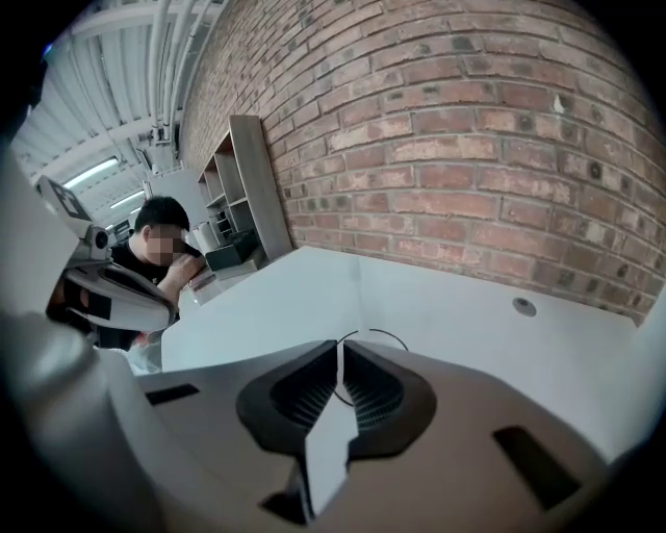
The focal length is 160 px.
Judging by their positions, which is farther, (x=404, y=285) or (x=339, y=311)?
(x=404, y=285)

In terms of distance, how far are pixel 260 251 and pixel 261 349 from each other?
1.582 feet

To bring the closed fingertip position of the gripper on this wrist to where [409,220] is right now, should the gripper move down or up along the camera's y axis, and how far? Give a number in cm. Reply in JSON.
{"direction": "up", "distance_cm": 16.1}

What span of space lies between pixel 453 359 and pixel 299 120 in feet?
2.25

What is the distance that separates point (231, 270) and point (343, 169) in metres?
0.53

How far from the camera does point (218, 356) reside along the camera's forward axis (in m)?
0.25

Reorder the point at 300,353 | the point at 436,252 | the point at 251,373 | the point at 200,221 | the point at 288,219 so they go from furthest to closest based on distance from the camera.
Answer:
1. the point at 200,221
2. the point at 288,219
3. the point at 436,252
4. the point at 300,353
5. the point at 251,373

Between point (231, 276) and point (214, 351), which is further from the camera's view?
point (231, 276)

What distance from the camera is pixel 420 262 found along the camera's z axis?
0.38 metres

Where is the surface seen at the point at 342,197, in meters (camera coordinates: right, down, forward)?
(0.017, -0.197, 0.438)

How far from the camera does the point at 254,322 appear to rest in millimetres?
322

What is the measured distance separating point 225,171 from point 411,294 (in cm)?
89.2

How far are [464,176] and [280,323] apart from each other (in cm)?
48.0

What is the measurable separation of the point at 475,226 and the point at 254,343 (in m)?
0.51

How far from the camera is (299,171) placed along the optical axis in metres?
0.48

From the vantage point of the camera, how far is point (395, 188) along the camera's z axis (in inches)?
13.25

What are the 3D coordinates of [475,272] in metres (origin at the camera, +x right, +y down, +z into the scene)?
(0.325, 0.017, 0.302)

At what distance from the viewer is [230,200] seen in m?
0.64

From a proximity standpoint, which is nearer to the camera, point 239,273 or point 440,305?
point 440,305

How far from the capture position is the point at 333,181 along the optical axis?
429 mm

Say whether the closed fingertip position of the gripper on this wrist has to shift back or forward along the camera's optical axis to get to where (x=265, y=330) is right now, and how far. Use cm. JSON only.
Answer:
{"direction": "forward", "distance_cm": 19.2}

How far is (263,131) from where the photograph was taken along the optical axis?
0.48 metres

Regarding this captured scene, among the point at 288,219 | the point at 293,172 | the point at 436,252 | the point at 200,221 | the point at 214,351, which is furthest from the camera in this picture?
the point at 200,221

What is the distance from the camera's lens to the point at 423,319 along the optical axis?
0.26 meters

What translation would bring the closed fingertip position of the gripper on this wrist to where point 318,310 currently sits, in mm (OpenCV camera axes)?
(-32, 44, 220)

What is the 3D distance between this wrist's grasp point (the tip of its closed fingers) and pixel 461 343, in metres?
0.24

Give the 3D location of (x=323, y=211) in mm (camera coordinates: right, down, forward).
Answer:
(-47, -179, 513)
